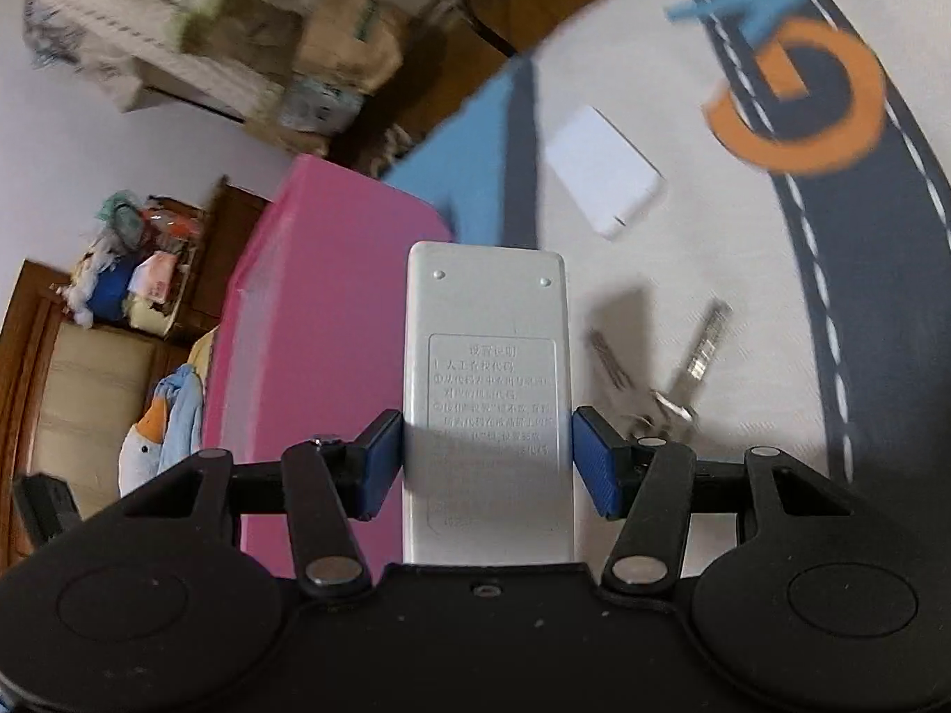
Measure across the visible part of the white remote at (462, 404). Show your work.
Real size ≈ 4.3 cm
Opposite edges: (403, 404), (571, 404)
Size in pixels = 571 − 403 = 168 px
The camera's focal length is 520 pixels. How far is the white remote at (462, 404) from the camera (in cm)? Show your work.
Depth = focal length × real size ÷ size in pixels = 520 × 4.3 ÷ 168 = 13.3 cm
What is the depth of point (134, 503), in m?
0.066
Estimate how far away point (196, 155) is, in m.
1.598
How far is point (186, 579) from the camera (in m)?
0.050
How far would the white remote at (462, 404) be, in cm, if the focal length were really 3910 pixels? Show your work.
Depth = focal length × real size ÷ size in pixels = 3910 × 4.3 ÷ 168 = 100.1 cm
